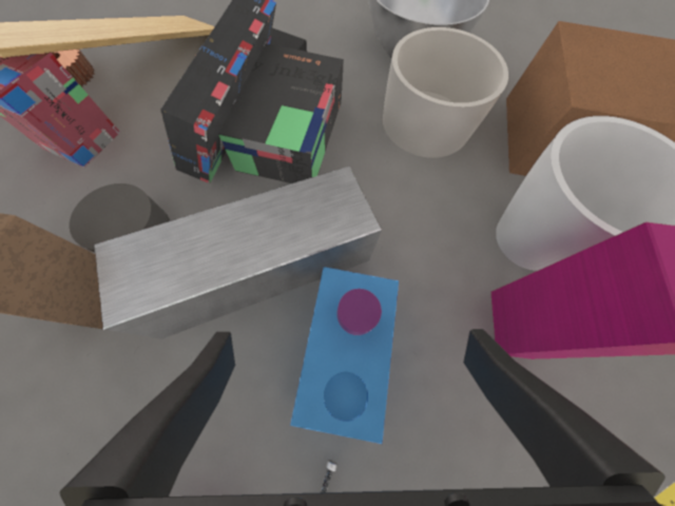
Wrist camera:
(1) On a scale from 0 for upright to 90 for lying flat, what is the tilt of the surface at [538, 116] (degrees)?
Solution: 0°
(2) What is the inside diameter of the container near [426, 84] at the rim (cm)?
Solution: 9.6 centimetres
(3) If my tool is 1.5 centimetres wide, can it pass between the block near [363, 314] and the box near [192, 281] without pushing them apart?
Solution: nope
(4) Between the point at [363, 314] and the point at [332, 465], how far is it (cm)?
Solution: 11.0 centimetres
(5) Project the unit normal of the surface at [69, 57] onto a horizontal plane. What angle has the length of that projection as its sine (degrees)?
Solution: 1°
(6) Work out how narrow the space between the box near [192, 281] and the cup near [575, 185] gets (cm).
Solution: 10.7 centimetres
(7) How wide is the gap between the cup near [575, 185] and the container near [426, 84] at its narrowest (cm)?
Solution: 6.5 centimetres
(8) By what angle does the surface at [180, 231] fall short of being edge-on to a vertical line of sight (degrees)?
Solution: 90°
